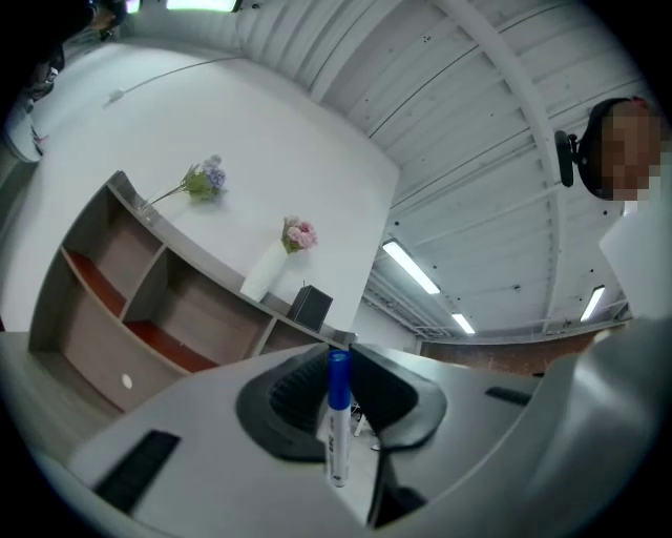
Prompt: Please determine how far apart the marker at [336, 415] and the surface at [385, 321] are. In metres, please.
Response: ~4.78 metres

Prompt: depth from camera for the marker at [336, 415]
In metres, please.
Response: ~0.10 metres

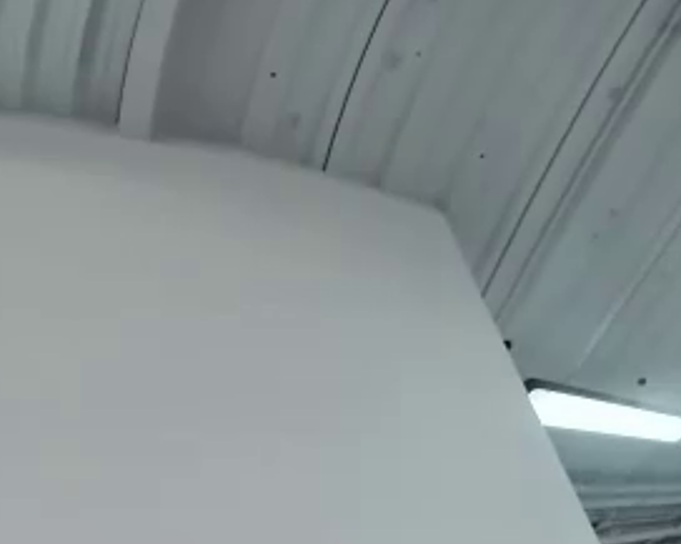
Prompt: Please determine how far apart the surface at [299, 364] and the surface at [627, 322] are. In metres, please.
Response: ~1.84 metres

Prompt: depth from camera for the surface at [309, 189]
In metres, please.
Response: ~1.12 metres

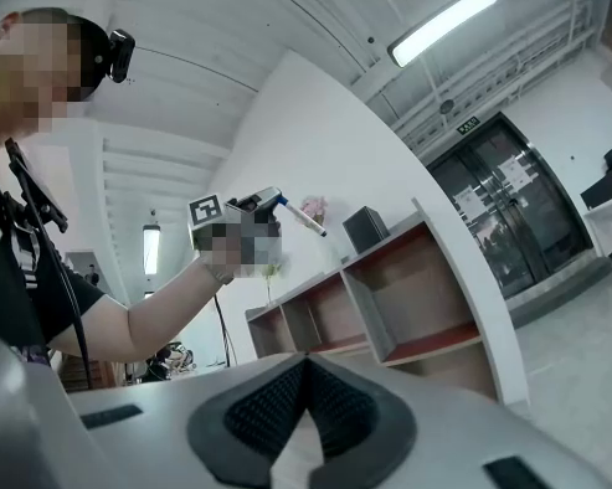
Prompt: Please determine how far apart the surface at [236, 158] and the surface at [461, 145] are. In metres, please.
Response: ~3.27 metres

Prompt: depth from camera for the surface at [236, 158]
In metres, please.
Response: ~1.43 metres

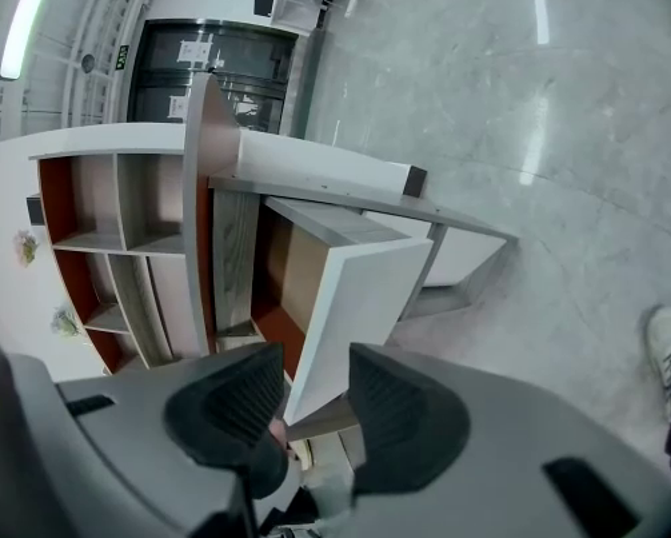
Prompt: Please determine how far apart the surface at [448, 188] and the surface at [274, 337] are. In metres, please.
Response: ~0.76 metres

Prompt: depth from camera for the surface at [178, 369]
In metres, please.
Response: ~0.07 metres

